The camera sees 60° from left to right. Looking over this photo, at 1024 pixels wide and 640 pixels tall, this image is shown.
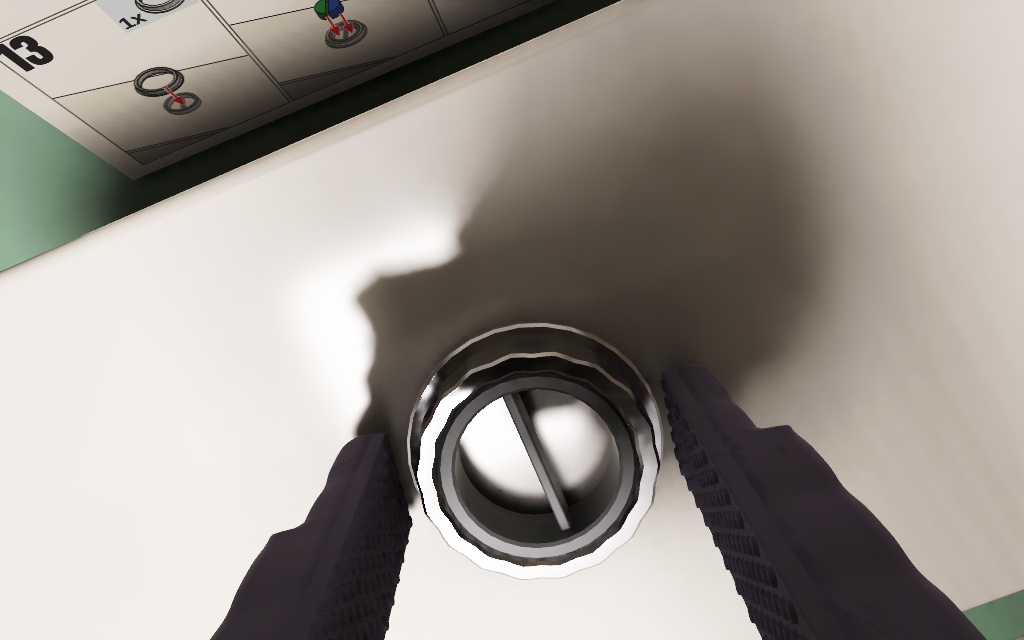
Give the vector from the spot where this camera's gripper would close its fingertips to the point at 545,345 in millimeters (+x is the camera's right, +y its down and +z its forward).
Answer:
(2, -24, -12)

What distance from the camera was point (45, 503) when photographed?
0.21 metres

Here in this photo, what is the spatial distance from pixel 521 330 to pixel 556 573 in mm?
55

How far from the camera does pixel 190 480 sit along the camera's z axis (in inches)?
8.35

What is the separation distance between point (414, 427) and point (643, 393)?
0.175 feet

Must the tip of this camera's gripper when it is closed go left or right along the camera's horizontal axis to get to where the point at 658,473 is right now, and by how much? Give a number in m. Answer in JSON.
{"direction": "right", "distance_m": 0.027}

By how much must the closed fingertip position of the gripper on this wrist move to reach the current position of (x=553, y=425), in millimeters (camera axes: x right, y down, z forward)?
(5, -5, 3)

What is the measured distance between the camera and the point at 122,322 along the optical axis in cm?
20.3

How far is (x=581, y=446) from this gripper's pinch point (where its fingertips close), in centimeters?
1.2

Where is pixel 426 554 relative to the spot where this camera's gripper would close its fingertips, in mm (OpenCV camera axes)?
(-26, 27, 11)

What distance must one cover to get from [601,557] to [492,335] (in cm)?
5.5

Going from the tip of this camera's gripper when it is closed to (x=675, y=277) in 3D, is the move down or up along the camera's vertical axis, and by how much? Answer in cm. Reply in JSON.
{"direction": "up", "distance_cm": 4.0}

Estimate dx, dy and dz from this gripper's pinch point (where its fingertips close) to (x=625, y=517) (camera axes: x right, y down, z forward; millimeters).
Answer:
(20, 14, -9)

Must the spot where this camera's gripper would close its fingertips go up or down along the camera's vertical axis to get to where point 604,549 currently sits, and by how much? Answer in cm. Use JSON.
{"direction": "down", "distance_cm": 2.1}

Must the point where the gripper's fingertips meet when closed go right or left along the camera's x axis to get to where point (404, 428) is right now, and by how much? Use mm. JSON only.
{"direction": "left", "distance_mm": 30}

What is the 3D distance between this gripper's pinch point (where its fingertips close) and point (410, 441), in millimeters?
29

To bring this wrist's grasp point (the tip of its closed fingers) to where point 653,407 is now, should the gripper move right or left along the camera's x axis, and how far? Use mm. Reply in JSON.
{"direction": "right", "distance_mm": 28}

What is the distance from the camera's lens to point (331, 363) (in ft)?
0.67

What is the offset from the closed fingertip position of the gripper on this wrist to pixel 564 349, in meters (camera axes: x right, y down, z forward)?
(0.006, -0.023, -0.013)

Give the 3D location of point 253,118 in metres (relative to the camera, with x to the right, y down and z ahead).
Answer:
(-0.104, -0.081, 0.357)
